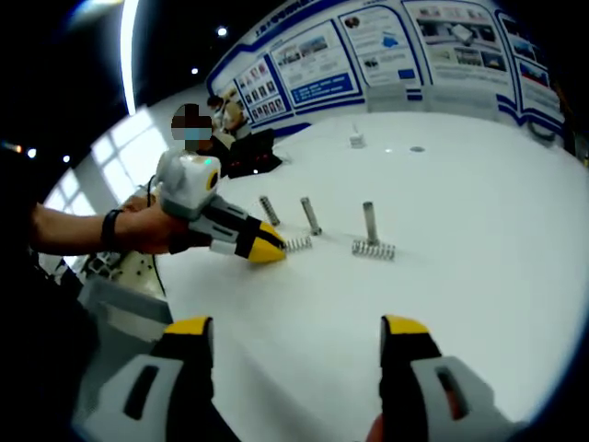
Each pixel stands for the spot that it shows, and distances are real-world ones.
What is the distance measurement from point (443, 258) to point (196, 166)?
0.962 ft

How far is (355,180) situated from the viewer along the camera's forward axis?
35.9 cm

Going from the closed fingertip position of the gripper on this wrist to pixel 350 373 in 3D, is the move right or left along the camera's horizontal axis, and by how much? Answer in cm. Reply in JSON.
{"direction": "right", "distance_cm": 4.0}

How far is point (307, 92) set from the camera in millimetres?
2196

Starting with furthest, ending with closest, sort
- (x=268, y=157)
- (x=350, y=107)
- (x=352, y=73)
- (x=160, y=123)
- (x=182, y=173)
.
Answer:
(x=160, y=123) → (x=350, y=107) → (x=352, y=73) → (x=268, y=157) → (x=182, y=173)

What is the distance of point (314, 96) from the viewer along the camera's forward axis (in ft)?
7.192

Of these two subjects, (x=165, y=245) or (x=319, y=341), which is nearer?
(x=319, y=341)

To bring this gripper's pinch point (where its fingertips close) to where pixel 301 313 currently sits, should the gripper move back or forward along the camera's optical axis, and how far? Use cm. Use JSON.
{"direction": "forward", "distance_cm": 6.3}

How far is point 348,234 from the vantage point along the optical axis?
0.840ft

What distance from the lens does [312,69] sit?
1868 mm

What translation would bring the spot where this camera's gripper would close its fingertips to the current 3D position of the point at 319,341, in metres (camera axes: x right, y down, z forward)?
(0.017, 0.044, 0.032)

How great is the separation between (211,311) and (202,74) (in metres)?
5.074

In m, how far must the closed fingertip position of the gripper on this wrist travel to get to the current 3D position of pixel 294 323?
0.067

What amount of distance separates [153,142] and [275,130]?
272.8 cm

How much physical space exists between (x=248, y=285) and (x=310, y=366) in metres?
0.137

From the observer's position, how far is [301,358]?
14.9 cm

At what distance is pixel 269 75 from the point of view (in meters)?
2.310

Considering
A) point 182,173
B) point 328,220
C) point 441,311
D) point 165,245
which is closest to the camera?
point 441,311

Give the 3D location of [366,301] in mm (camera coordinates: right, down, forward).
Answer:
(68, 73, 173)

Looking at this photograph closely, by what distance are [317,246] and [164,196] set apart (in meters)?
0.207

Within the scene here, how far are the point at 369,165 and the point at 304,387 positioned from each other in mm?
414

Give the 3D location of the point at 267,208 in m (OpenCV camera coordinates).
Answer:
(-0.050, -0.032, 0.314)

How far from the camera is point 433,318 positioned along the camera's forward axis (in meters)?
0.129

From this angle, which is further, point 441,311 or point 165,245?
point 165,245

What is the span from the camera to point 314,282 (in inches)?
8.47

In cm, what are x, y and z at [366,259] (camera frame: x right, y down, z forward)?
(8.0, 3.6, 21.3)
